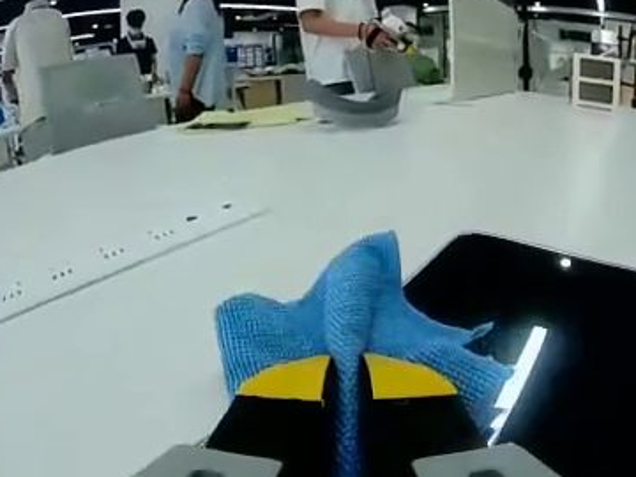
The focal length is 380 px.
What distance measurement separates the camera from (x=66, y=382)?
13.0 cm

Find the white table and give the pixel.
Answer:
(16, 364)

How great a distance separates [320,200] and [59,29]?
2.12 meters

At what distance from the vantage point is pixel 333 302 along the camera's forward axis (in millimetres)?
138

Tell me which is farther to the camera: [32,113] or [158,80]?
[158,80]

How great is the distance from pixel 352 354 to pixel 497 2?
1388mm

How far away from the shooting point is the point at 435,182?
0.33 metres

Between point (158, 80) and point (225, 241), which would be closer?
point (225, 241)

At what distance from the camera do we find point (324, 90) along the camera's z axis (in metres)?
0.58

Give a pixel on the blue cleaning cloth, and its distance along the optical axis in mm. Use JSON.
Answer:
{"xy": [350, 302], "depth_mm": 137}

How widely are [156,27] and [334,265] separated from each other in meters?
5.84

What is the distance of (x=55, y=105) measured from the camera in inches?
41.01

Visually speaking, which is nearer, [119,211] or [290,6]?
[119,211]

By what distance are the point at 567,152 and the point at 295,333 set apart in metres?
0.47

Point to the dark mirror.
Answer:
[582, 382]

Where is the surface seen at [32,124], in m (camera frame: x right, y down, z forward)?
(-1.491, -0.530, 1.445)

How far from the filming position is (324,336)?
0.13m

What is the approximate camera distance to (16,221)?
0.30 metres

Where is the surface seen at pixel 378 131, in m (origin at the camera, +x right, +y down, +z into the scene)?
(0.097, -0.170, 0.573)

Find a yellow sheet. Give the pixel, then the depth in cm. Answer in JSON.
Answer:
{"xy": [246, 117], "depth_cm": 74.5}

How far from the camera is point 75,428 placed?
0.11m

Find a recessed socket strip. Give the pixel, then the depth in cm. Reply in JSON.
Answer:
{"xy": [85, 269], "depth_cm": 22.0}
